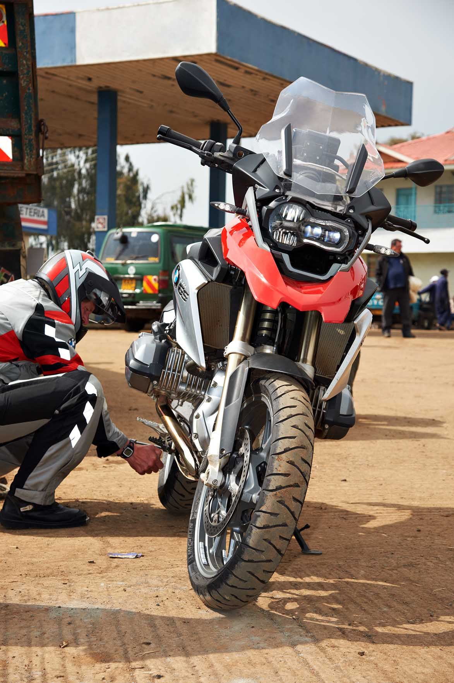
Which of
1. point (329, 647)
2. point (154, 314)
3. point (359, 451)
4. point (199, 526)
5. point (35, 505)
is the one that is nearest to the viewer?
point (329, 647)

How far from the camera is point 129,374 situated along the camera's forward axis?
398 centimetres

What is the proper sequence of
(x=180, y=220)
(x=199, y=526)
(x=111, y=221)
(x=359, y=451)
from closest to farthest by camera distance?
(x=199, y=526) < (x=359, y=451) < (x=111, y=221) < (x=180, y=220)

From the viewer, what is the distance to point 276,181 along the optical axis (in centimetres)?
331

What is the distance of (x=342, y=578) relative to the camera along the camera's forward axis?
353cm

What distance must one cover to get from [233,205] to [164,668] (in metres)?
1.77

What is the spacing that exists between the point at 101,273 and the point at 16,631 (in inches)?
80.4

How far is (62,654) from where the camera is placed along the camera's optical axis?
2.70 metres

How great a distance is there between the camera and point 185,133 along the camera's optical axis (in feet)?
92.9

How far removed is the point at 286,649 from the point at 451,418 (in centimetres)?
606

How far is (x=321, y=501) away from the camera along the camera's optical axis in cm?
493

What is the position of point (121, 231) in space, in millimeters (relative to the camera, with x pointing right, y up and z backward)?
(-2338, 2440, -19266)

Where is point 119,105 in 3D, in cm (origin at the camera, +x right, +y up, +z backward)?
(-308, 675, -2497)

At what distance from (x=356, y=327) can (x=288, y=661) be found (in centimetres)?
128

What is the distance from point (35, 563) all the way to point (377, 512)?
1.93m

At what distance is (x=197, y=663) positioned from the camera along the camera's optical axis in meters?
2.64

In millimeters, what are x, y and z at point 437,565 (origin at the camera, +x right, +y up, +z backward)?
(905, -963, -3742)

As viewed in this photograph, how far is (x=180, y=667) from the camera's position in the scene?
2.61 meters

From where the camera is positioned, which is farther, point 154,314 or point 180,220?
point 180,220

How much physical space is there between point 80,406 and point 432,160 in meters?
1.95

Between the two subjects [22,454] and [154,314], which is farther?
[154,314]

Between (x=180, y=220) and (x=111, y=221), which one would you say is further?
(x=180, y=220)

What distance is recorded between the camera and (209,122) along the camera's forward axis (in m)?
26.9
